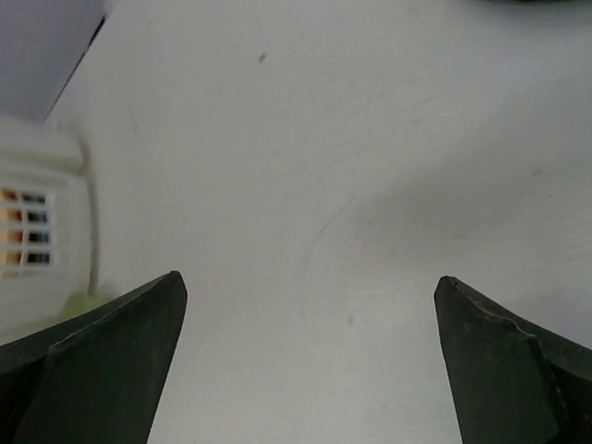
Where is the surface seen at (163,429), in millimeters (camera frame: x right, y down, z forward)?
(-117, 183, 412)

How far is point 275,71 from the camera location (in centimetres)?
32.6

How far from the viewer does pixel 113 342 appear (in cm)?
10.3

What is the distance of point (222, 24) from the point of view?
0.384 meters

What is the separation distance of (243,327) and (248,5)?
0.240 metres

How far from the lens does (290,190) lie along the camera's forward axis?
0.306 m

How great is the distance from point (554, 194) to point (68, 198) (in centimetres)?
50.2

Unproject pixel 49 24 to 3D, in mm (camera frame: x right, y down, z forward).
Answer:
(-323, -259, 637)

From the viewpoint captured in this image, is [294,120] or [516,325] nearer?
[516,325]

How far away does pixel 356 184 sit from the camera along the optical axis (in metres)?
0.263

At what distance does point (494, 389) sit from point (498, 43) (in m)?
0.168

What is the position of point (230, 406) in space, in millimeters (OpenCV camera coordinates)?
(-48, 135, 339)

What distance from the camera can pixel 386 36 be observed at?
0.836ft

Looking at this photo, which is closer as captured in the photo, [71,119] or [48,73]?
[71,119]

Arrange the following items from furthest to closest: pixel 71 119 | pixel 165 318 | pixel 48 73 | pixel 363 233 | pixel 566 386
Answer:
pixel 48 73 > pixel 71 119 > pixel 363 233 > pixel 165 318 > pixel 566 386

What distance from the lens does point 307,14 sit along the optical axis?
305mm

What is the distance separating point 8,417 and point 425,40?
23.1 cm

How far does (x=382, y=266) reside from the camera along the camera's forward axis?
24.6cm

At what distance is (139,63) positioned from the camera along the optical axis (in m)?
0.502

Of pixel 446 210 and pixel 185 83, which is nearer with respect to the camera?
pixel 446 210

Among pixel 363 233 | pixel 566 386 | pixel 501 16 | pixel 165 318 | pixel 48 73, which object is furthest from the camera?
pixel 48 73

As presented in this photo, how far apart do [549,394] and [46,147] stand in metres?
0.579

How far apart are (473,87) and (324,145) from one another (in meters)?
0.099
